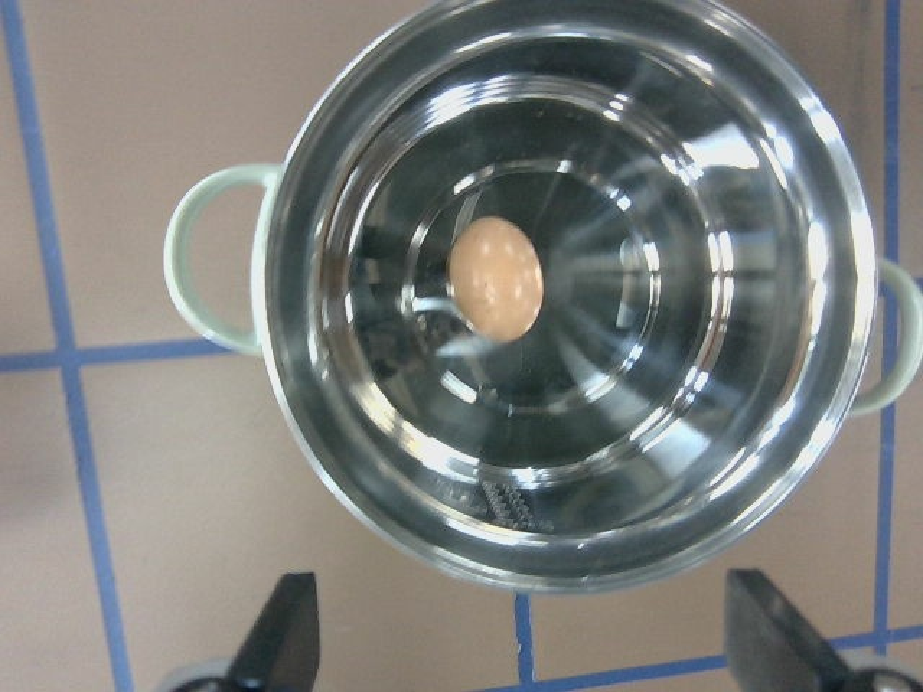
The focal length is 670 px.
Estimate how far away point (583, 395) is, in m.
0.352
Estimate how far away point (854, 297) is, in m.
0.264
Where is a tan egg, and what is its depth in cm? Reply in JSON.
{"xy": [495, 267], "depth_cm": 32.3}
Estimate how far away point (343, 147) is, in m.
0.244
